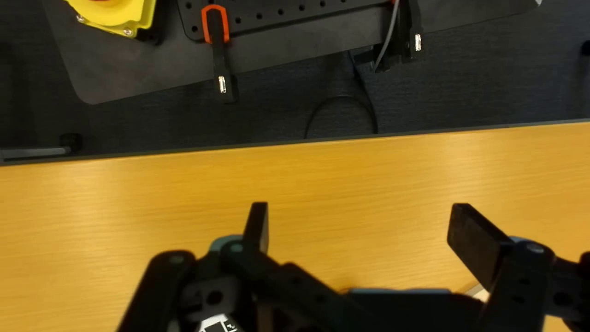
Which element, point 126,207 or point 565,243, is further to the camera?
point 565,243

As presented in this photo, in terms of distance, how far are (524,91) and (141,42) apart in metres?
1.48

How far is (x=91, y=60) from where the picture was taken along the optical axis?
1.372 ft

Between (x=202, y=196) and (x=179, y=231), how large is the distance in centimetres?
4.9

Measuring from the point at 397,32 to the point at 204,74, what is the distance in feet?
0.81

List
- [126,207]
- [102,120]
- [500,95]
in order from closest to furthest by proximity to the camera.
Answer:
1. [126,207]
2. [102,120]
3. [500,95]

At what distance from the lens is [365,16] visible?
43.1 cm

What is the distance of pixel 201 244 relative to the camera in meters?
0.38

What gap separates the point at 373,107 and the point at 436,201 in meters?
0.97

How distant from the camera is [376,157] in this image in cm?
38.2

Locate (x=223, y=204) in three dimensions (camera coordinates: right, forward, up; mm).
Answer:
(-81, 376, -40)

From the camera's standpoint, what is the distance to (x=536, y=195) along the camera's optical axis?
0.41 metres

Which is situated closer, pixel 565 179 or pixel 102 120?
pixel 565 179

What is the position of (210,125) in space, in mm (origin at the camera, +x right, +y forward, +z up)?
(-325, 1273, 160)

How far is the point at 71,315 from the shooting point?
0.39m

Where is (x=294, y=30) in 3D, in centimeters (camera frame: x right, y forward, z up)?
(-0.2, 42.5, 17.4)

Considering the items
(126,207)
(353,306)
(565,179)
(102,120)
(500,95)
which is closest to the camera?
(353,306)

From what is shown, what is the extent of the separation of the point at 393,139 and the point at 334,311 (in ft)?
1.06

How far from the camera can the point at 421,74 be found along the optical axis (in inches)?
51.82

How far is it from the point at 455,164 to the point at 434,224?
0.251 feet

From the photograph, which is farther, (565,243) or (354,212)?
(565,243)

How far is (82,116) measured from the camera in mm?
1222

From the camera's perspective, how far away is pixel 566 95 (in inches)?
54.97
